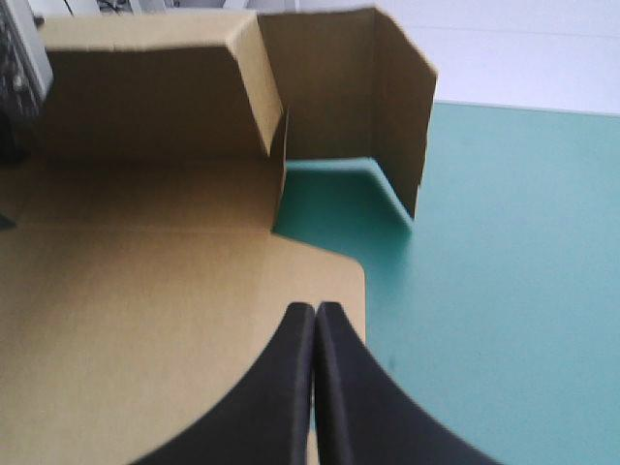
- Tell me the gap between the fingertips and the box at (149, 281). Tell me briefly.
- Something like 37 centimetres.
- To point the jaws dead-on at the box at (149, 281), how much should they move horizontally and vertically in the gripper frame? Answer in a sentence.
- The gripper should go 15 centimetres to the left and 15 centimetres down.
